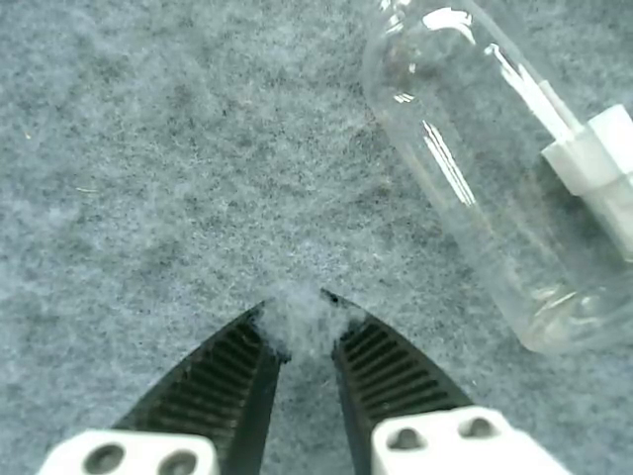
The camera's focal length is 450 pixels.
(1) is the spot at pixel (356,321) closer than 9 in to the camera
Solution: yes
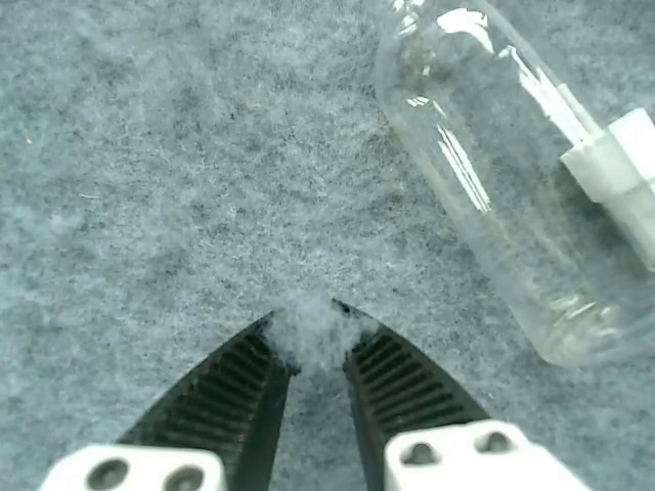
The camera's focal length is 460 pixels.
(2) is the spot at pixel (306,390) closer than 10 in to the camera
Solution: yes
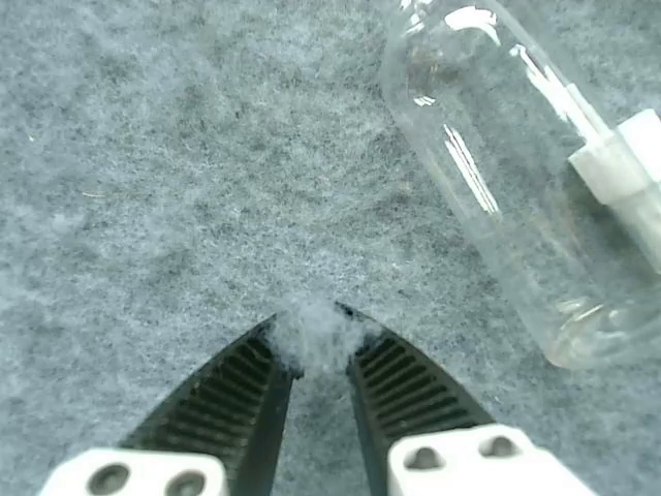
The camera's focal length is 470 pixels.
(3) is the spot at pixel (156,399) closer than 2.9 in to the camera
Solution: no
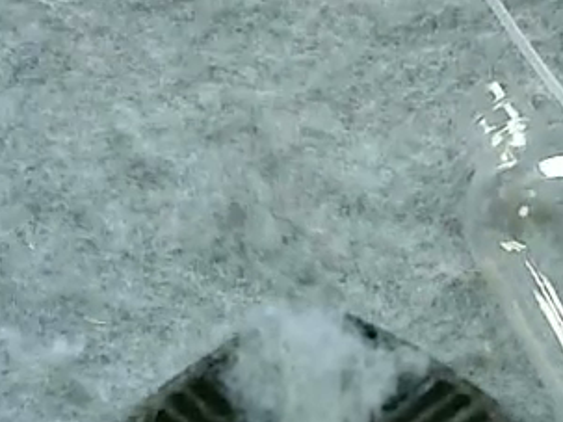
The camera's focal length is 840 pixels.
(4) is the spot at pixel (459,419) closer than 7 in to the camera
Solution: yes
